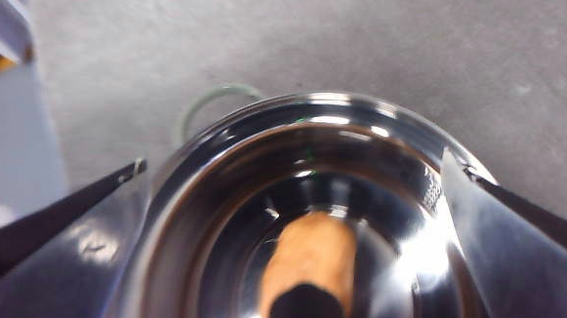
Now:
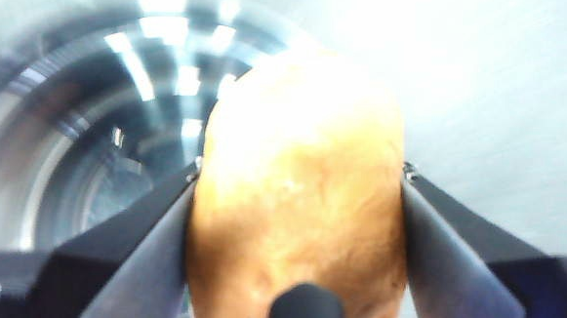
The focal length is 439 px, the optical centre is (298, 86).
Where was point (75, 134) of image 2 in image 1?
[240, 207]
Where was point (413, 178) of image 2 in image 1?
on the gripper
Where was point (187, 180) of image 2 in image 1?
on the gripper
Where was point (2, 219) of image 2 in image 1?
[182, 276]
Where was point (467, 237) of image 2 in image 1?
on the gripper
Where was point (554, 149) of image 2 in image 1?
out of view
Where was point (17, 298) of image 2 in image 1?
on the gripper
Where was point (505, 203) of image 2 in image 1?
out of view
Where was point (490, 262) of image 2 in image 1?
on the gripper
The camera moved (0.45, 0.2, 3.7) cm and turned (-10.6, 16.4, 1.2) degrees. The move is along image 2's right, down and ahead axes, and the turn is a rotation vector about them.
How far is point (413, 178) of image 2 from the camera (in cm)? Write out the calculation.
In image 1: it moves with the camera, so can't triangulate
Estimated depth ≈ 11.9 cm
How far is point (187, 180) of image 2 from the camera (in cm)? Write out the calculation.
In image 1: it moves with the camera, so can't triangulate
Estimated depth ≈ 11.5 cm
